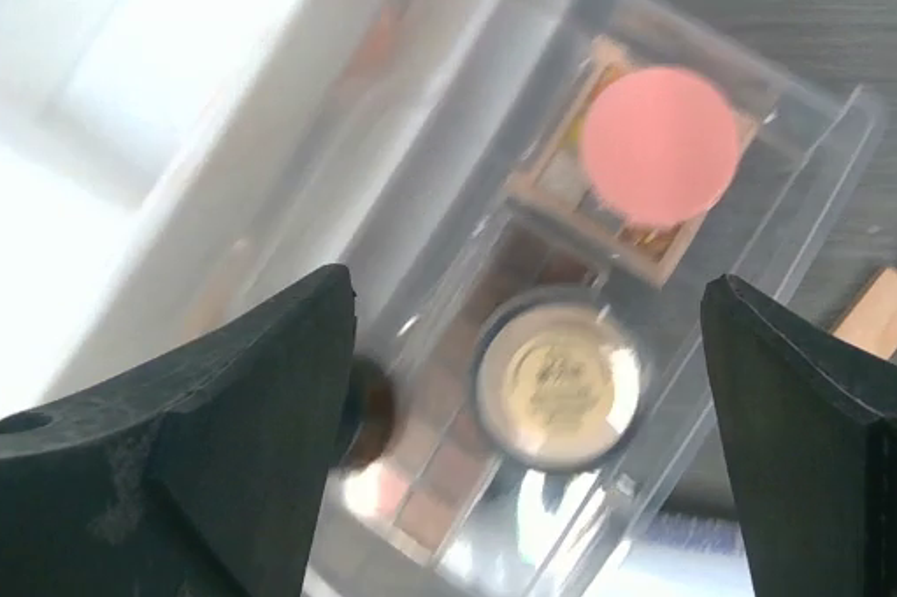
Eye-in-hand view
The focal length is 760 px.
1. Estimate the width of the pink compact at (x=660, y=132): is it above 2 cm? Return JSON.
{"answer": true}
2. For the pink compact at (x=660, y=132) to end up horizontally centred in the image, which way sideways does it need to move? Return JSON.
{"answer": "left"}
